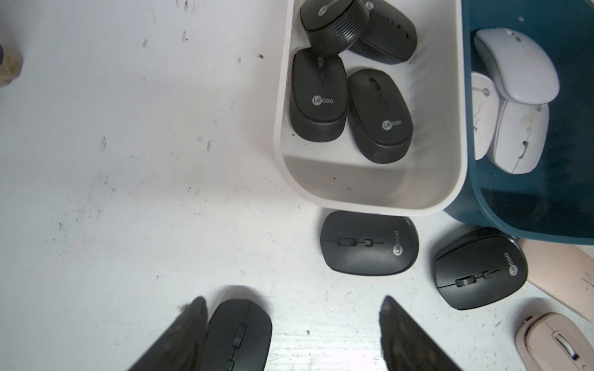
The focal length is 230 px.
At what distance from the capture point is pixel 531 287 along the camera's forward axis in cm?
26.1

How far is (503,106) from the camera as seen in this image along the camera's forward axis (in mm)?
253

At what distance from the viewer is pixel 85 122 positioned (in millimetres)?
217

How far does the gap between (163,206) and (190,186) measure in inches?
1.18

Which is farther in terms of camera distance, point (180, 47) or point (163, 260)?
point (180, 47)

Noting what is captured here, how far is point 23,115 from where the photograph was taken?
0.690 feet

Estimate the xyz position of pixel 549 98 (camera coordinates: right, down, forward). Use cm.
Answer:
(25.4, -8.3, 23.4)

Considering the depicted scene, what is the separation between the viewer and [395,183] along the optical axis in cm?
24.9

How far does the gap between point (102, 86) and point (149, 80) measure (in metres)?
0.045

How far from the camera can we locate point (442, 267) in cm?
23.1

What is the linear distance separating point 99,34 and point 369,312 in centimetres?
38.3

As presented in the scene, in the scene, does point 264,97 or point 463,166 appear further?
point 264,97

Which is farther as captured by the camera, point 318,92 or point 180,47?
point 180,47

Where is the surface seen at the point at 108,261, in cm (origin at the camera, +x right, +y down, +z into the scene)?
(-17.1, 6.4, 20.6)

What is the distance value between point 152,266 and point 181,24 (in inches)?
9.34

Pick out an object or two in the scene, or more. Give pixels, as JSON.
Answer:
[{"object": "white plastic tub", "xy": [367, 199]}]

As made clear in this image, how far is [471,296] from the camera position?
0.227 metres

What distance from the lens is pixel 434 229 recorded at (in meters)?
0.253
